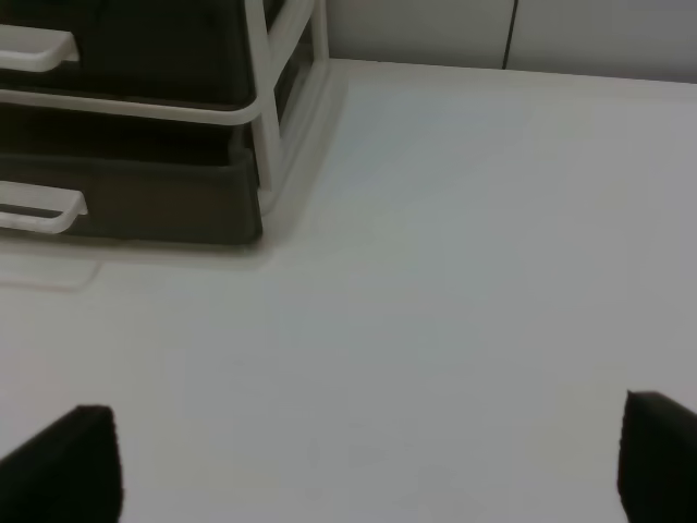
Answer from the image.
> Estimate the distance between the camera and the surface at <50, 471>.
0.096 meters
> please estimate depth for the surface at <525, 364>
0.434 meters
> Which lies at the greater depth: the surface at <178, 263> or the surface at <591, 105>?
the surface at <591, 105>
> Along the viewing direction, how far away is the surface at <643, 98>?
0.639 meters
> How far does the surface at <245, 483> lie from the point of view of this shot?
0.381 meters
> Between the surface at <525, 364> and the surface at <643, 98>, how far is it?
0.344 meters
